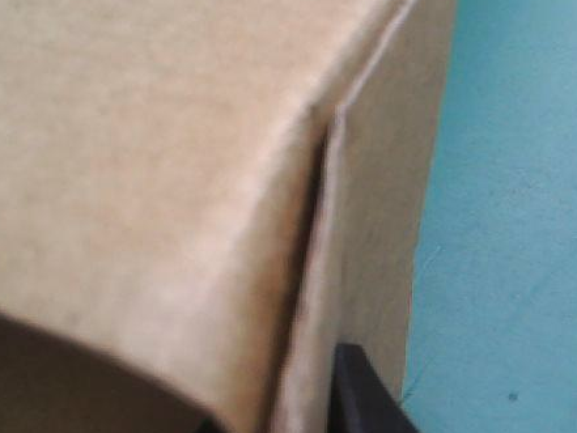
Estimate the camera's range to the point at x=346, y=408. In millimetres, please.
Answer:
93 millimeters
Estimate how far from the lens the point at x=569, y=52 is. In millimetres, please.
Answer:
323 millimeters
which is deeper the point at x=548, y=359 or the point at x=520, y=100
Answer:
The point at x=520, y=100
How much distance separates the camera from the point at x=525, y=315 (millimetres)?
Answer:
251 millimeters
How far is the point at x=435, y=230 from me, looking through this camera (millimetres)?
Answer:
278 millimeters
